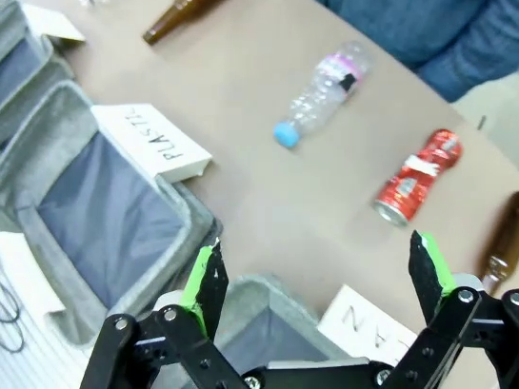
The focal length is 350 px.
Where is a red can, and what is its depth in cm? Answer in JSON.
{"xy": [417, 176], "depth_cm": 40.2}
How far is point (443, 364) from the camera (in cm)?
7.3
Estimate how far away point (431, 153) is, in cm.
40.5
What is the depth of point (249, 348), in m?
0.372
